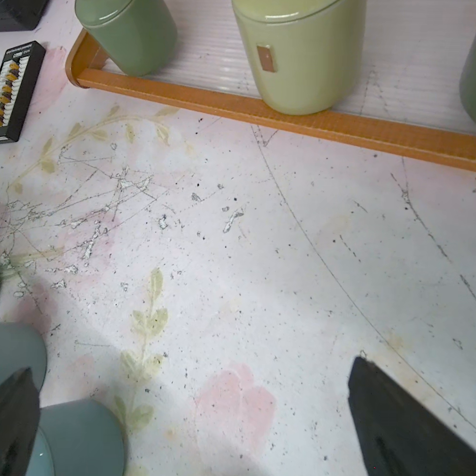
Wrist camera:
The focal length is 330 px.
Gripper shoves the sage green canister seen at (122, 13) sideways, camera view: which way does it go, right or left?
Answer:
left
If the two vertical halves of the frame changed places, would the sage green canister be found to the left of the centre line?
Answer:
no
